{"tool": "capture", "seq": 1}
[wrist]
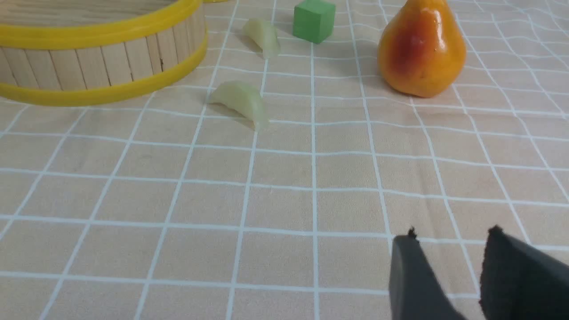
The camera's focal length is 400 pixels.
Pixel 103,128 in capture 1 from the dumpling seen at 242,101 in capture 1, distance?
116 mm

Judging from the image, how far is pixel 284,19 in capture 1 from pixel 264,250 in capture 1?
342 mm

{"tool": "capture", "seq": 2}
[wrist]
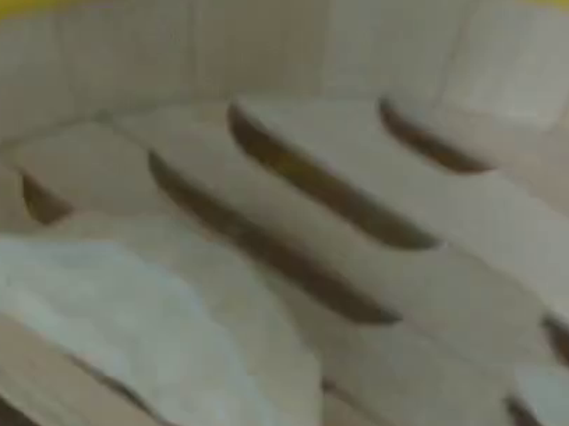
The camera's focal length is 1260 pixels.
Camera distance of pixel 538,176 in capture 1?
313 mm

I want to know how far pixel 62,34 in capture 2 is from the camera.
197 mm

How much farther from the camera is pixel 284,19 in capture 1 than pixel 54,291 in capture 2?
309 mm

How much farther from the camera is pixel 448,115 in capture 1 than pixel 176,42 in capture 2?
163 mm

